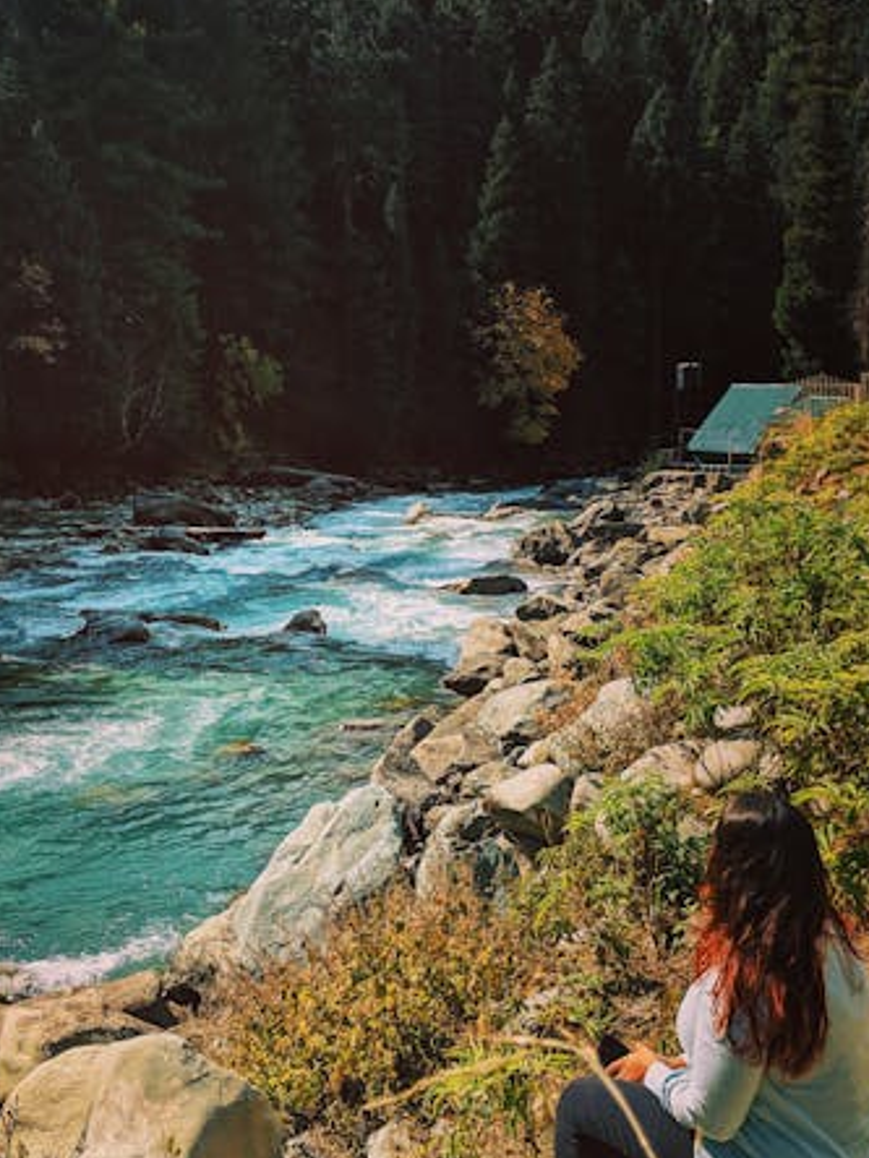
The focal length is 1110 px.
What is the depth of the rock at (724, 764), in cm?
541.8
